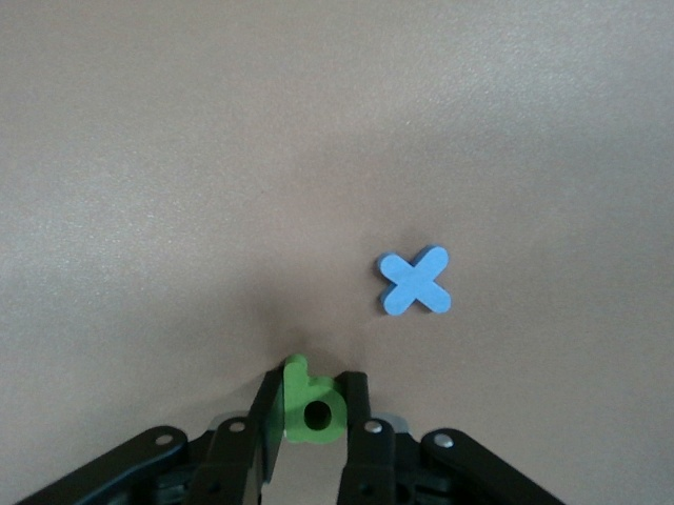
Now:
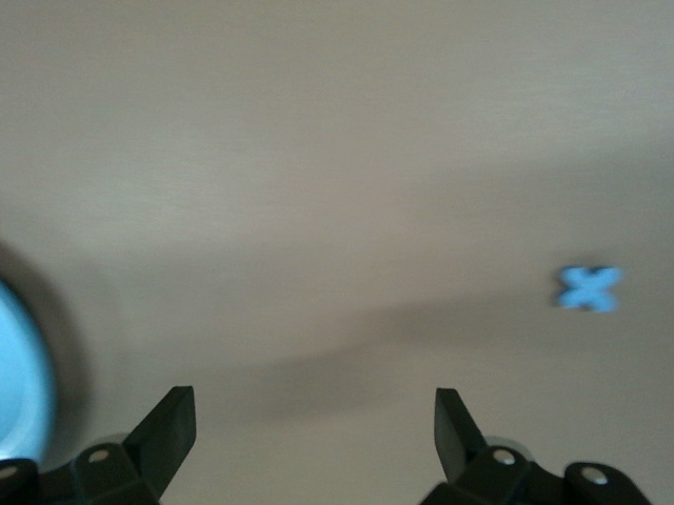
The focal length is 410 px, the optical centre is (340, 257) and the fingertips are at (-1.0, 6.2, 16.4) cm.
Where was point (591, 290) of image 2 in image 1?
[418, 283]
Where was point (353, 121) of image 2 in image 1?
out of view
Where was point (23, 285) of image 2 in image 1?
out of view
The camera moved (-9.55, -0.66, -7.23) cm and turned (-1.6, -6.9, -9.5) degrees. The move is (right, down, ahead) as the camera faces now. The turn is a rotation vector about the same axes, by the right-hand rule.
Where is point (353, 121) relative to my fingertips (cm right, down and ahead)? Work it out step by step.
Same point in image 1: out of view, so can't triangulate
Depth by eye ≈ 22.0 cm
Right of the camera = (x − centre x) × depth / focal length = (353 − 340) × 22.0 / 410 = 0.7 cm
Down from the camera = (y − centre y) × depth / focal length = (121 − 257) × 22.0 / 410 = -7.3 cm
Offset = (right, down, depth) − fingertips = (0.7, -7.3, 22.0) − (-1.0, 6.2, 16.4) = (1.7, -13.5, 5.6) cm
Between the fingers? no
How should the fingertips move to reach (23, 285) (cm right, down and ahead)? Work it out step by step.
Same point in image 1: out of view, so can't triangulate
Depth by eye ≈ 25.9 cm
Right of the camera ≈ -20.3 cm
Down from the camera ≈ 1.8 cm
Offset = (right, down, depth) − fingertips = (-20.3, 1.8, 25.9) − (-1.0, 6.2, 16.4) = (-19.3, -4.4, 9.5) cm
Between the fingers? no
